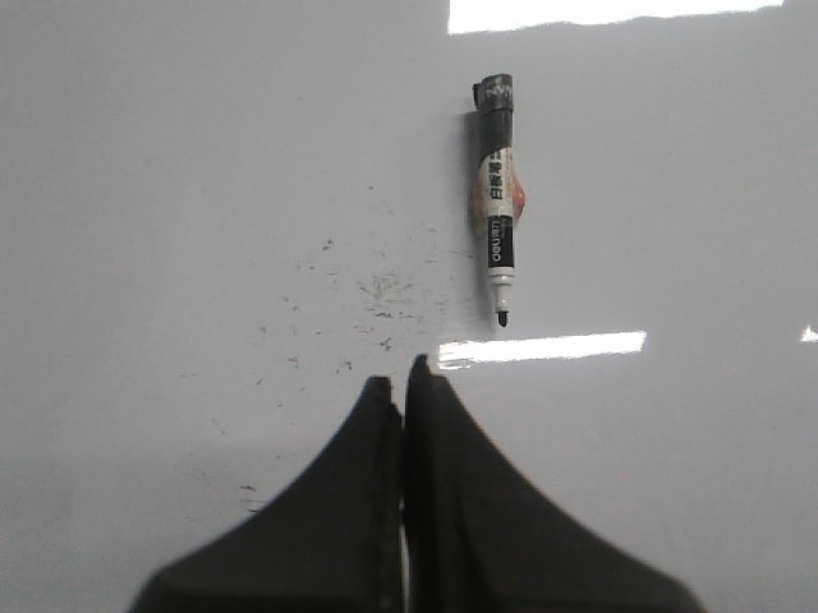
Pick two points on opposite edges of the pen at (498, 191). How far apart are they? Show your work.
Physical size ≈ 13.6 cm
Opposite edges: (496, 74), (502, 326)
Apparent size = √((502 − 496)² + (326 − 74)²) = 252 px
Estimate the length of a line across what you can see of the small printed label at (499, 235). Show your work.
Physical size ≈ 2.7 cm
Opposite edges: (499, 216), (501, 265)
Apparent size = √((501 − 499)² + (265 − 216)²) = 49 px
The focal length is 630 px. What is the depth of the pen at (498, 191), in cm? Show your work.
Depth = focal length × physical size ÷ apparent size = 630 × 13.6 ÷ 252 = 34.0 cm
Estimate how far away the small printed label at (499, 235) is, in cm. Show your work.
Depth = focal length × physical size ÷ apparent size = 630 × 2.7 ÷ 49 = 34.7 cm
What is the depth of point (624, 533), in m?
0.327
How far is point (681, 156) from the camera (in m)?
0.365
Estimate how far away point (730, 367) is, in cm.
34.4
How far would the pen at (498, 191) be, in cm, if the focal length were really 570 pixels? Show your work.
Depth = focal length × physical size ÷ apparent size = 570 × 13.6 ÷ 252 = 30.8 cm
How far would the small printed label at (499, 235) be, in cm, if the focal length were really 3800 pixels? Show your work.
Depth = focal length × physical size ÷ apparent size = 3800 × 2.7 ÷ 49 = 209.4 cm
